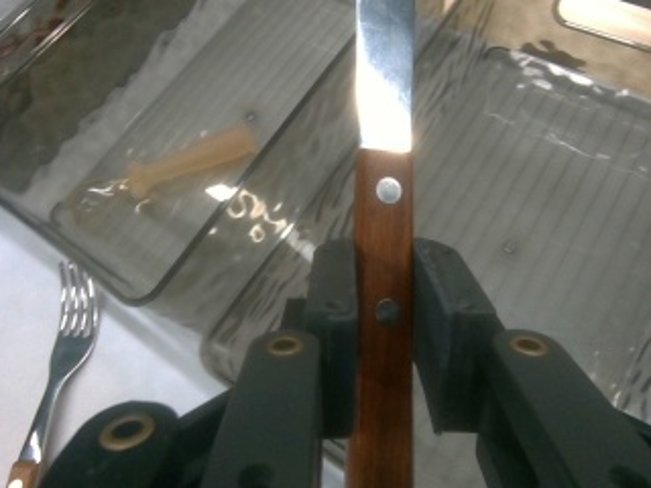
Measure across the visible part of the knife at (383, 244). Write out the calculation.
Real size ≈ 1.1 cm
Endpoints: (354, 244), (411, 244)
Size in pixels = 411 - 354 = 57 px
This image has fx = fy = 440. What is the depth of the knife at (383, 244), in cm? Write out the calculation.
Distance from the camera = focal length * real size / size in pixels = 440 * 1.1 / 57 = 8.5 cm
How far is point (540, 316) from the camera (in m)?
0.22
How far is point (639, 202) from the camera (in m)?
0.24
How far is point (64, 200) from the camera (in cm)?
28.4
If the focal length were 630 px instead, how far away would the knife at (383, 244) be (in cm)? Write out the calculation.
Distance from the camera = focal length * real size / size in pixels = 630 * 1.1 / 57 = 12.2 cm
